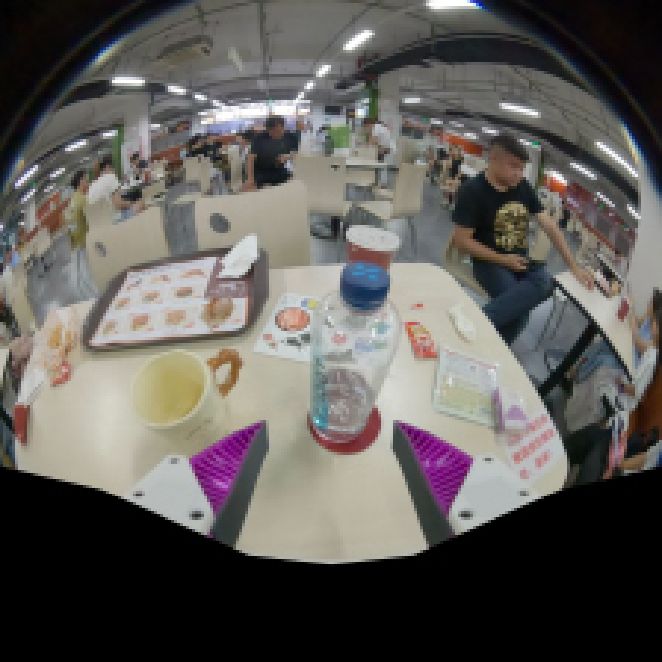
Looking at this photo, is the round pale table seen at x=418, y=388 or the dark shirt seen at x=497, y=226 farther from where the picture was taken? Between the round pale table seen at x=418, y=388 and the dark shirt seen at x=497, y=226, the more distant from the lens is the dark shirt.
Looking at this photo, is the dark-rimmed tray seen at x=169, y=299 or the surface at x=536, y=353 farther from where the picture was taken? Between the dark-rimmed tray seen at x=169, y=299 and the surface at x=536, y=353, the more distant from the lens is the surface at x=536, y=353.
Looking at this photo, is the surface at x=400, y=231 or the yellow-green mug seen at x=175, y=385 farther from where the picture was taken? Between the surface at x=400, y=231 and the yellow-green mug seen at x=175, y=385, the more distant from the lens is the surface at x=400, y=231.
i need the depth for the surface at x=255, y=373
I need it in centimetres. The surface at x=255, y=373 sits 34.6 cm from the camera.
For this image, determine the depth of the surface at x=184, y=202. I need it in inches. The distance from the camera to the surface at x=184, y=202 is 83.1 in.
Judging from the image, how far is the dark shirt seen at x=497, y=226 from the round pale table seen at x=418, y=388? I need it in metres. The real-world distance between the dark shirt seen at x=497, y=226 and the round pale table seen at x=418, y=388 is approximately 1.079 m.
